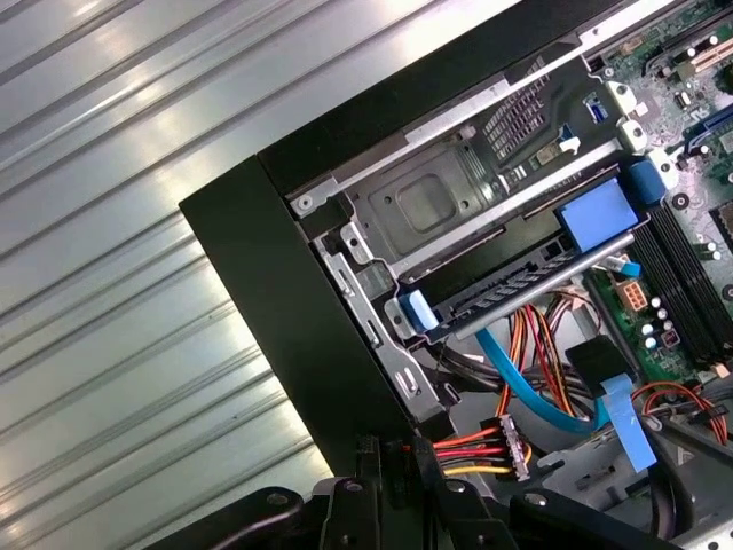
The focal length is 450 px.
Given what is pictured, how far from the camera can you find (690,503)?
22.6cm

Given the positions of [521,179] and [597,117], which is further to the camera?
[521,179]

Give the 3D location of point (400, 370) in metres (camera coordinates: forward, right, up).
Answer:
(0.174, 0.013, -0.034)

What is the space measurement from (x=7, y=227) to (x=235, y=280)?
0.290 metres

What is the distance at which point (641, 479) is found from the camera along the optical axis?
0.322 meters

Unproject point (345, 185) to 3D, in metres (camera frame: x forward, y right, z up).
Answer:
(0.173, -0.008, 0.037)

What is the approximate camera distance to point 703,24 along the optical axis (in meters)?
0.311

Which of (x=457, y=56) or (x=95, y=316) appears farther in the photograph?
(x=95, y=316)

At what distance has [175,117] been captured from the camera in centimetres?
34.1

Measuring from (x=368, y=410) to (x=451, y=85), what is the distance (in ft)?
0.408

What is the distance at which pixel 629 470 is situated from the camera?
11.00 inches

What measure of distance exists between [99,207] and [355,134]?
0.268 metres

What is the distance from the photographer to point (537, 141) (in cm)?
25.0

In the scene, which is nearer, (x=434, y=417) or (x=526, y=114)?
(x=434, y=417)

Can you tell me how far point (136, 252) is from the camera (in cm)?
34.4

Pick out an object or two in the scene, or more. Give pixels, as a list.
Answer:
- blue data cable (521, 384)

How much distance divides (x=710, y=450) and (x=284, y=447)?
27.6 cm

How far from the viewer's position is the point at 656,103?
0.316 m
